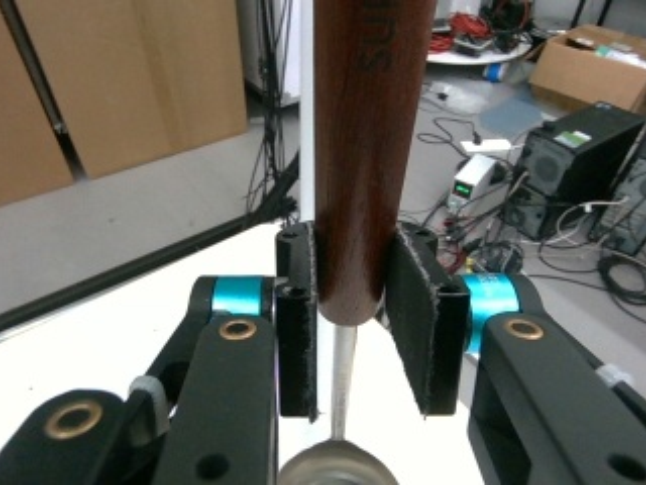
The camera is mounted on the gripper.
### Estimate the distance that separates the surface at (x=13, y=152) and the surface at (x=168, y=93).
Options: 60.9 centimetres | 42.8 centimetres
60.9 centimetres

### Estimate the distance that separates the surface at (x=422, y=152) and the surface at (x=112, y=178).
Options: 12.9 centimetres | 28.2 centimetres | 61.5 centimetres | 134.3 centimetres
134.3 centimetres

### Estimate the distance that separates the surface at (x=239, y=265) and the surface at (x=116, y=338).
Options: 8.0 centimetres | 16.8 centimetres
16.8 centimetres

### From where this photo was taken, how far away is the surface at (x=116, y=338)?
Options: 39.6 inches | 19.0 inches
19.0 inches

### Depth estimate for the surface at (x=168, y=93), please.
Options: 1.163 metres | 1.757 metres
1.757 metres

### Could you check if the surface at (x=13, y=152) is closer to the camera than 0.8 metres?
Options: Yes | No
No

